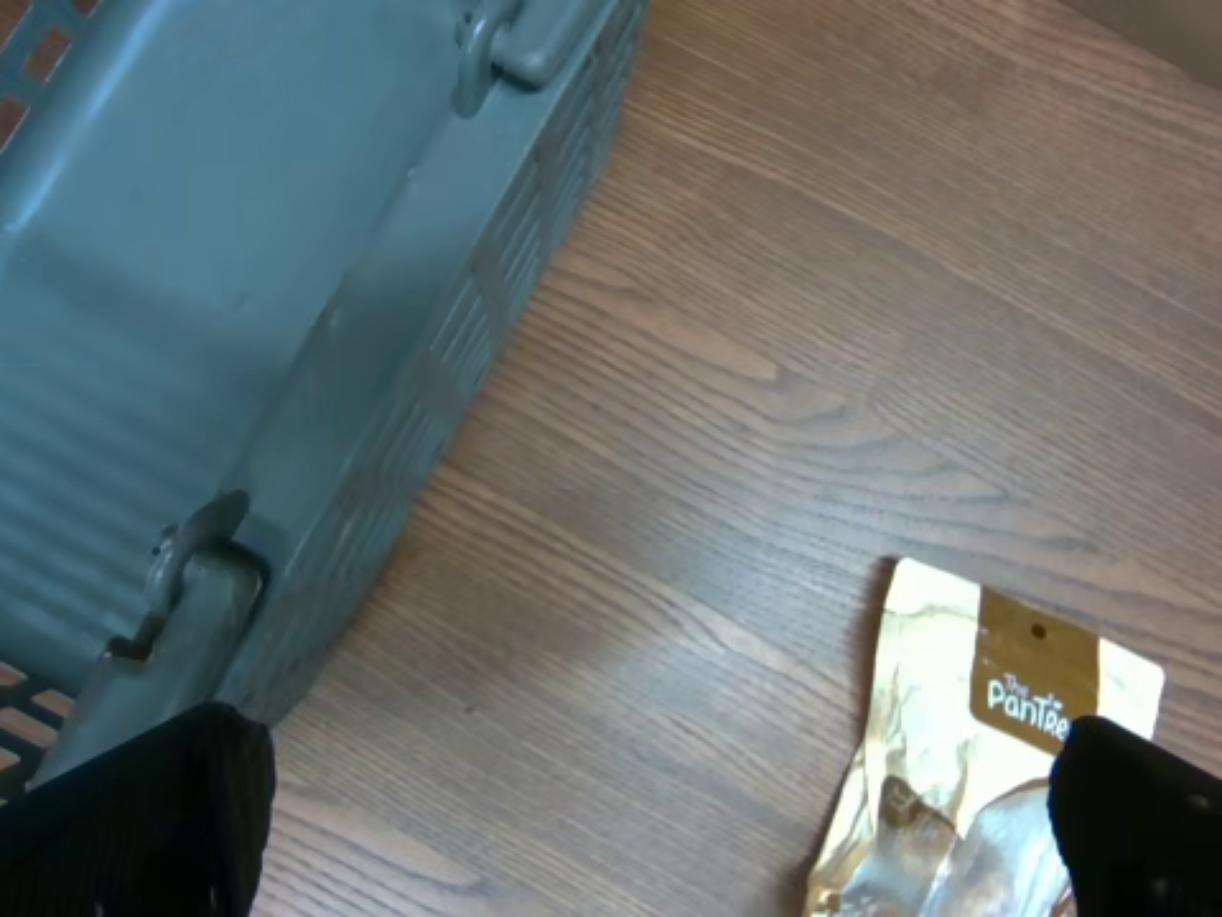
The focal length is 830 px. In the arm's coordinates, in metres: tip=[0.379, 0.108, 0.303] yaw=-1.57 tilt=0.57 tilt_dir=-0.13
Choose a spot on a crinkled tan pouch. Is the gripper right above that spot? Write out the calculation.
Crinkled tan pouch: at (994, 673)
Where the gripper would land: (600, 596)
Gap right in the picture ≈ 0.180 m
Gap up in the picture ≈ -0.033 m
Picture right, in the arm's axes = (cos(yaw), sin(yaw)) = (cos(-1.57), sin(-1.57)) = (0.001, -1.000)
Picture up, in the arm's axes = (-sin(yaw), cos(yaw)) = (1.000, 0.001)
Move = gap right · picture right + gap up · picture up = 0.180 · (0.001, -1.000) + (-0.033) · (1.000, 0.001) = (-0.033, -0.180) m
Goal = tip + move = (0.379, 0.108) + (-0.033, -0.180) = (0.346, -0.072) m
Length of the move = √((-0.033)² + (-0.180)²) = 0.183 m
Lined up (within 0.02 m)? 0.183 ≥ 0.02, so no
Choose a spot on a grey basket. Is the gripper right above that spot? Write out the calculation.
Grey basket: at (207, 215)
Where the gripper would land: (600, 596)
Gap right in the picture ≈ -0.192 m
Gap up in the picture ≈ 0.181 m
Picture right, in the arm's axes = (cos(yaw), sin(yaw)) = (cos(-1.57), sin(-1.57)) = (0.001, -1.000)
Picture up, in the arm's axes = (-sin(yaw), cos(yaw)) = (1.000, 0.001)
Move = gap right · picture right + gap up · picture up = -0.192 · (0.001, -1.000) + 0.181 · (1.000, 0.001) = (0.181, 0.192) m
Goal = tip + move = (0.379, 0.108) + (0.181, 0.192) = (0.560, 0.300) m
Length of the move = √(0.181² + 0.192²) = 0.264 m
Lined up (within 0.02 m)? 0.264 ≥ 0.02, so no
